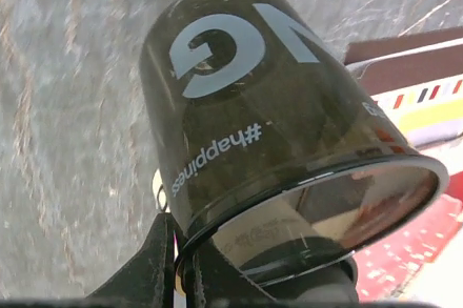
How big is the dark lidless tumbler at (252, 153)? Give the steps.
Actual span ≈ 12.3 cm
Edges: (145, 40), (348, 253)
Span in the image = √((348 - 145)² + (253 - 40)²) = 294 px
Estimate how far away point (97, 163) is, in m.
0.248
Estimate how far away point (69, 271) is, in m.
0.299
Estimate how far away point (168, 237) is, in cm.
11.7
